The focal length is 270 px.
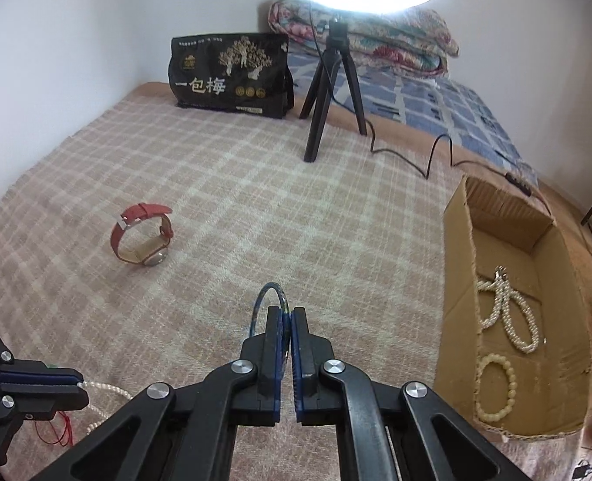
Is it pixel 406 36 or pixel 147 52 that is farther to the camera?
pixel 406 36

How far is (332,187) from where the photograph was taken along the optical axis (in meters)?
0.309

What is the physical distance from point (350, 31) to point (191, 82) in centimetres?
76.7

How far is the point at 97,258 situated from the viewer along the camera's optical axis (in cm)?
21.7

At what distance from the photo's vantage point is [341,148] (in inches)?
14.67

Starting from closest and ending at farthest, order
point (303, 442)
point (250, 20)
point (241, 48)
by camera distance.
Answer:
point (303, 442) < point (241, 48) < point (250, 20)

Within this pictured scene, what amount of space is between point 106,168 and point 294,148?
0.279 m

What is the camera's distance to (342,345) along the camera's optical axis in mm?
191

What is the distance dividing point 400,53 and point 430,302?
1005mm

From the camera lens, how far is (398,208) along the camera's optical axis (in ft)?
0.980

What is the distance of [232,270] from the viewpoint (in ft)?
0.742

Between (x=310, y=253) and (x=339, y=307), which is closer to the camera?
(x=339, y=307)

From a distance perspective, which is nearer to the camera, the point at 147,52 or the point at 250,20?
the point at 147,52

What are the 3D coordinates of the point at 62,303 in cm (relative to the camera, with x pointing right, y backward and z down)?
(-22.5, -18.1, 6.1)

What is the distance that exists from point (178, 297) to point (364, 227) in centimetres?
19.3

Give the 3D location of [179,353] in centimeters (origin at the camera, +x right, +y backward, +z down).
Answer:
(-8.6, -17.5, 8.5)

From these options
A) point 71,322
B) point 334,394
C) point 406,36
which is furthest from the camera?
point 406,36

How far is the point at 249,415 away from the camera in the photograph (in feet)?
0.211

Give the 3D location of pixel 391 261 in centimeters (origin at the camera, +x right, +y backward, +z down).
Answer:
(9.2, -24.6, 2.0)

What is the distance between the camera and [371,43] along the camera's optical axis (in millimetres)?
803

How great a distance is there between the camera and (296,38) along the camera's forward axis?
855mm

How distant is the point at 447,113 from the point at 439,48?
37.0cm

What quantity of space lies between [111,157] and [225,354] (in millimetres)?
347
